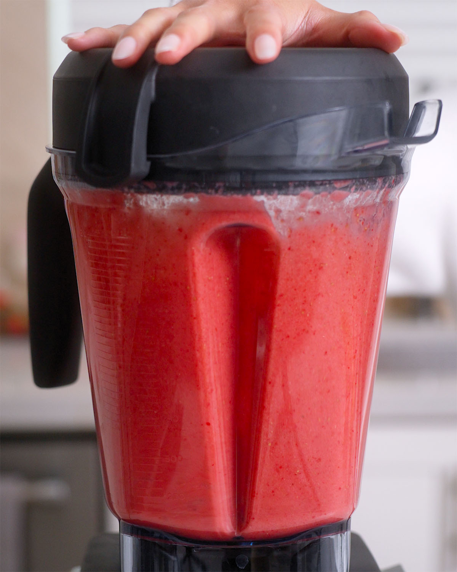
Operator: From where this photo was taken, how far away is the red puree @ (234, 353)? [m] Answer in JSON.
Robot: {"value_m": 0.519}
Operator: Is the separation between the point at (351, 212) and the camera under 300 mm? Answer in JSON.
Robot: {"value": false}
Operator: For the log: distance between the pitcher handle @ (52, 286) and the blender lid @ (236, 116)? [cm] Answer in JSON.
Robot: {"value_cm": 17.6}
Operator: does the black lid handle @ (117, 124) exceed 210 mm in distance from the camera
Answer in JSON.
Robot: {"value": true}
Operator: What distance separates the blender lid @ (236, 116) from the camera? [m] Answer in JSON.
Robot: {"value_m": 0.467}
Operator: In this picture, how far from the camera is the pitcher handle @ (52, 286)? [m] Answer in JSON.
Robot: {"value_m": 0.588}
